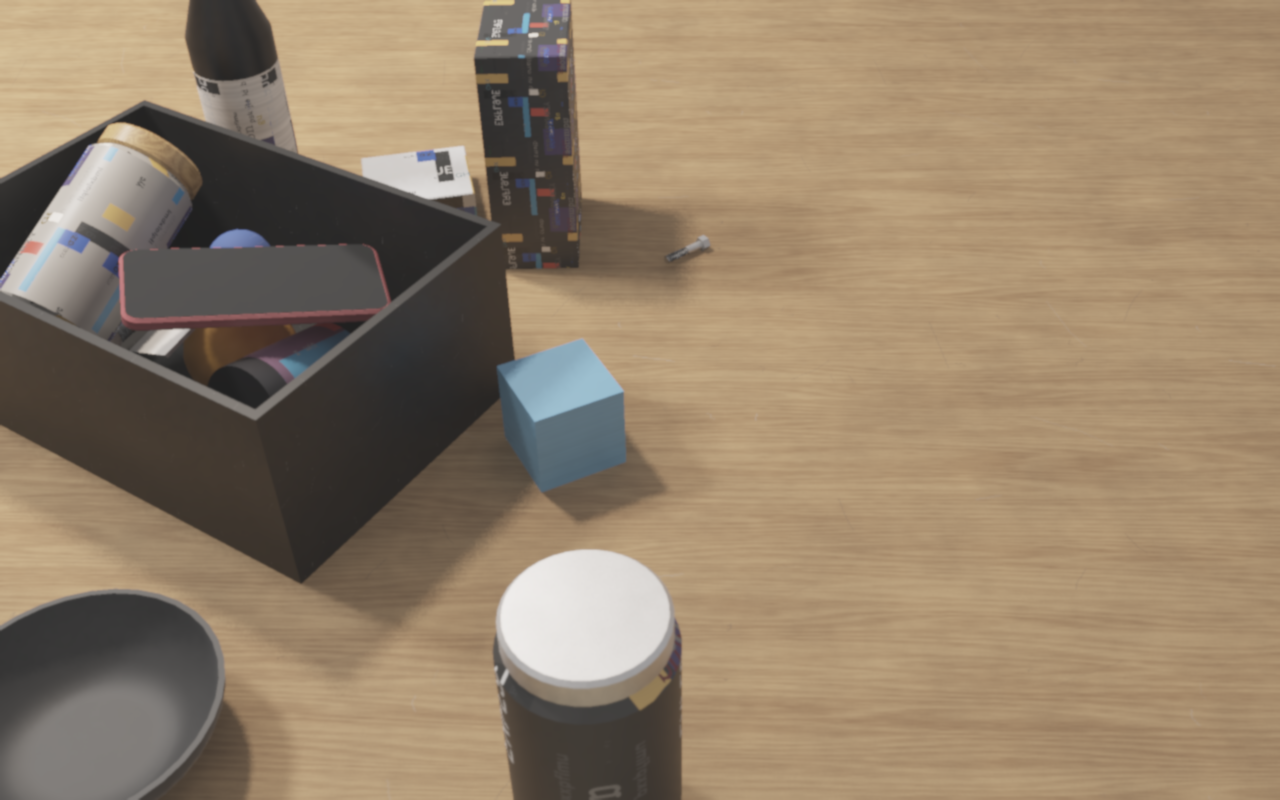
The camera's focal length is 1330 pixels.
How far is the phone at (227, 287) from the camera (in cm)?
73.3
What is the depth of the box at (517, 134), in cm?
88.2
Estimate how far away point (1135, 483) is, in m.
0.77
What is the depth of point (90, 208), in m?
0.78
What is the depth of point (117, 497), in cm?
77.9
